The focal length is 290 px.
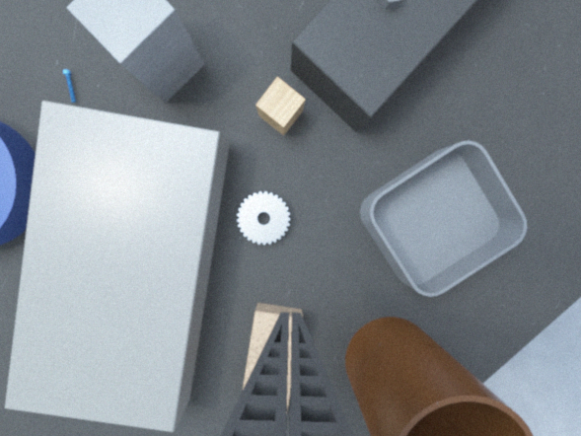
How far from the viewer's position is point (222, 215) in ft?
0.766

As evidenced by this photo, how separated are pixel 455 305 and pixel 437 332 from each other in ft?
0.089

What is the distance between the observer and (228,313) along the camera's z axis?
23.6 centimetres

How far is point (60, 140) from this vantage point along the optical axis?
0.632 ft

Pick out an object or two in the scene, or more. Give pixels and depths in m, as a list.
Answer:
- cube [280, 106]: 0.208 m
- mug [421, 384]: 0.152 m
- tray [444, 218]: 0.235 m
- gear [253, 222]: 0.226 m
- block [140, 36]: 0.166 m
- nut [389, 0]: 0.184 m

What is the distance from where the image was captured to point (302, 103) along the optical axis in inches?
8.22

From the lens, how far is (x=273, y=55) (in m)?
0.230

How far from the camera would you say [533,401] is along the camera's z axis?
424 millimetres

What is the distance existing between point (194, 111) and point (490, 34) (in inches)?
9.41

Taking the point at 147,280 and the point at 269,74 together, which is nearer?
the point at 147,280

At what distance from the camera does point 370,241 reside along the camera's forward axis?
23.7cm

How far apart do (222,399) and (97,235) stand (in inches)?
6.34

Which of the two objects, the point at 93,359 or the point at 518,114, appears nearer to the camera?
the point at 93,359

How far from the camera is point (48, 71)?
227 millimetres

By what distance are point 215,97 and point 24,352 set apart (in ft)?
0.732

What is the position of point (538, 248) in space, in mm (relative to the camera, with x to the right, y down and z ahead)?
(203, 25, 241)

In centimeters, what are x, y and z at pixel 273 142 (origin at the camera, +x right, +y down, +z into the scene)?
(-1.3, -5.9, 23.3)

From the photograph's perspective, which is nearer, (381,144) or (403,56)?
(403,56)
